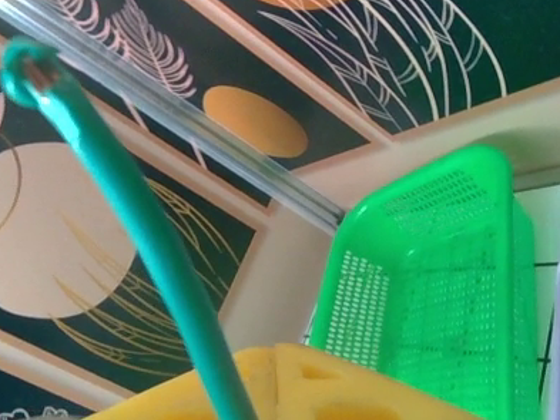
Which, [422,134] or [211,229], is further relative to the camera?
[211,229]

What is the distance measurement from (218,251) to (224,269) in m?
0.031

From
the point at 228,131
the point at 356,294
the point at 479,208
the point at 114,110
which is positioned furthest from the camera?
the point at 228,131

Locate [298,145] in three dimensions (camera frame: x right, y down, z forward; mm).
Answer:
(28, -100, 869)

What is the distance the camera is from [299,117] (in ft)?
2.605

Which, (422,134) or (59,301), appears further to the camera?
(59,301)

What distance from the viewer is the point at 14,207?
30.24 inches

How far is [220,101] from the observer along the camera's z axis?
2.757 ft

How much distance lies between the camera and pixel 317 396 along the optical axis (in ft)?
0.243

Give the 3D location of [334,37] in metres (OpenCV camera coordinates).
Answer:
(0.060, -0.192, 0.615)

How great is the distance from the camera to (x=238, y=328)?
918mm

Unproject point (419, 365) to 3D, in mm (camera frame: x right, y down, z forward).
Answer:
(157, 174, 653)

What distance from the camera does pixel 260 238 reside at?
96.1 cm

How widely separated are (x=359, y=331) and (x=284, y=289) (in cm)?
28.2

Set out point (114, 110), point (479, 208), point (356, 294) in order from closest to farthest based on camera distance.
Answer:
point (479, 208) → point (356, 294) → point (114, 110)

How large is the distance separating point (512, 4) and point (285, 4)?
0.757ft

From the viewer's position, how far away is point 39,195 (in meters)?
0.786

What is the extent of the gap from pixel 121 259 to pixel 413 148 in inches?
17.73

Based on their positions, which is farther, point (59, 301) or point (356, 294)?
point (59, 301)

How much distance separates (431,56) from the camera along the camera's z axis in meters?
0.583

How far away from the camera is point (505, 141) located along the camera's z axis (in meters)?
0.663

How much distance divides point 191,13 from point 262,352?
0.649 meters

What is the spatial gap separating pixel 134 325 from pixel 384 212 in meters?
0.398
